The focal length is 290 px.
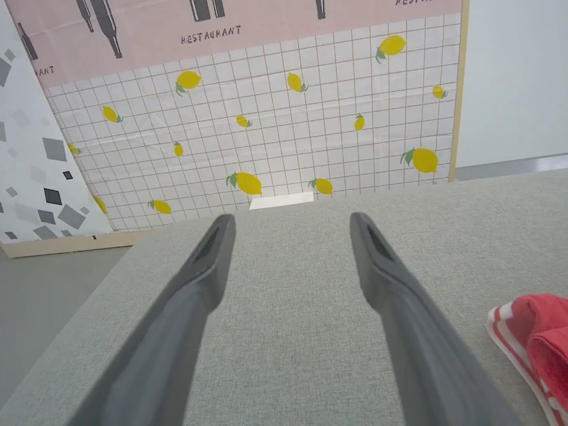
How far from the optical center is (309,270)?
0.322 m

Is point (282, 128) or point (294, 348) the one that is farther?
point (282, 128)

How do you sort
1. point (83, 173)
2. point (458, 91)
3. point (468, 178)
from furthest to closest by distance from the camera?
point (468, 178) → point (83, 173) → point (458, 91)

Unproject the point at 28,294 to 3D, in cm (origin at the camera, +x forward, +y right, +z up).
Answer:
(104.2, -95.9, -30.7)

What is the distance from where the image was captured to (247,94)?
0.859m

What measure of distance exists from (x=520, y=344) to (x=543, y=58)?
120.6 cm

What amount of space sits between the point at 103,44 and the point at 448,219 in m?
0.985

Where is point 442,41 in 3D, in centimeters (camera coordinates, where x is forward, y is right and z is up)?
(77.5, 44.0, 47.6)

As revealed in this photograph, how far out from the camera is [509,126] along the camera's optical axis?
1.057 meters

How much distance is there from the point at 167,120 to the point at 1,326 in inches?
34.81

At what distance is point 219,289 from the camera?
0.278ft

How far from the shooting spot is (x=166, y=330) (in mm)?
62

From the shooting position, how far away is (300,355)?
240mm

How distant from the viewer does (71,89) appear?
86.2cm

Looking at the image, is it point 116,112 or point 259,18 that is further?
point 116,112

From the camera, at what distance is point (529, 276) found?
26.2 cm

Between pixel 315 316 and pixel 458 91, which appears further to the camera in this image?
pixel 458 91

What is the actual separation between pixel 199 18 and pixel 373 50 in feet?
1.611

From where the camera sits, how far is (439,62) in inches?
31.52

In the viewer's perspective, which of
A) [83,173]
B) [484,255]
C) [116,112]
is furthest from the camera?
[83,173]

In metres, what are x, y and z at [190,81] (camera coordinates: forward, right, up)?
(0.845, -0.280, 0.395)

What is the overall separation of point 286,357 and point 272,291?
0.250 feet

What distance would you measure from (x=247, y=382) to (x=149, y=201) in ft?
3.188
